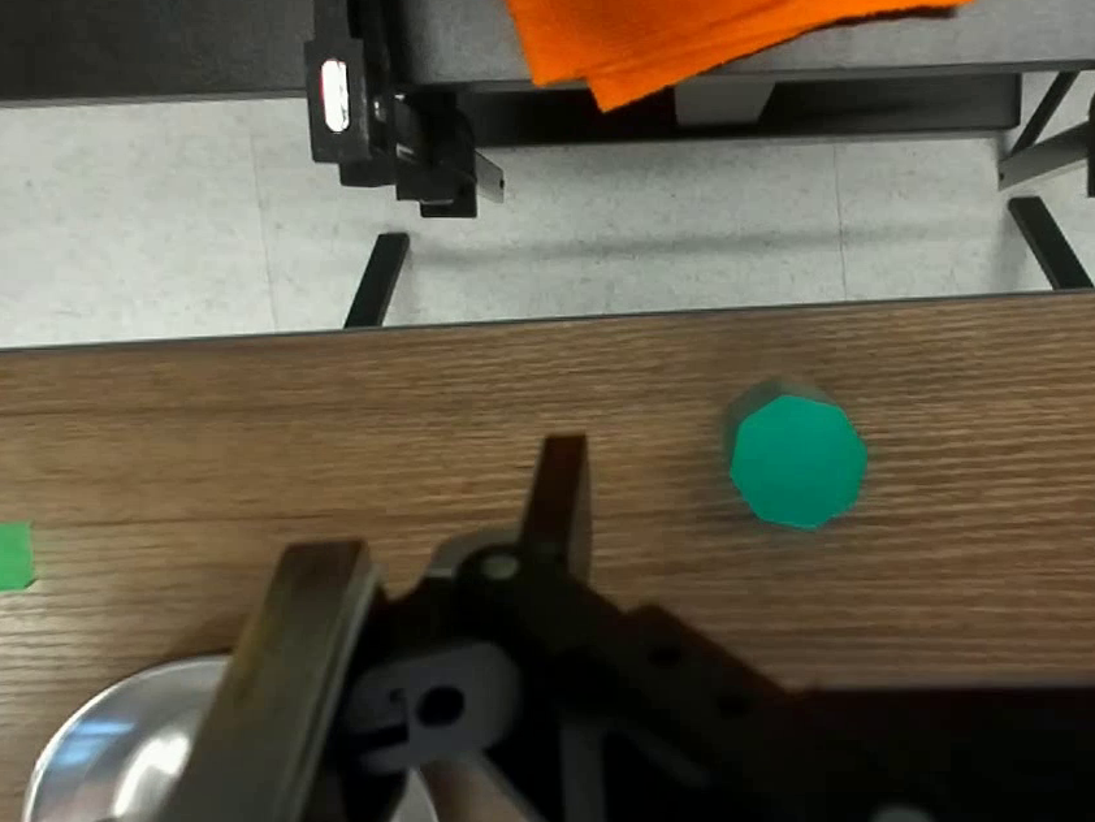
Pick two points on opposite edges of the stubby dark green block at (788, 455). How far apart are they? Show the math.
Real size ≈ 3.9 cm
Opposite edges: (737, 487), (848, 419)
Size in the image = √((848 - 737)² + (487 - 419)²) = 130 px
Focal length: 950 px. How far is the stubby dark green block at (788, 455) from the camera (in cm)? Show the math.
Distance from the camera = focal length · real size / size in the image = 950 · 3.9 / 130 = 28.5 cm
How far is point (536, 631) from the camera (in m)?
0.10
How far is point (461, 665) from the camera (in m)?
0.11
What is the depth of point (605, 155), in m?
0.99
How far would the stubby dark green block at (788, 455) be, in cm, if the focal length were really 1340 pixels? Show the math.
Distance from the camera = focal length · real size / size in the image = 1340 · 3.9 / 130 = 40.2 cm
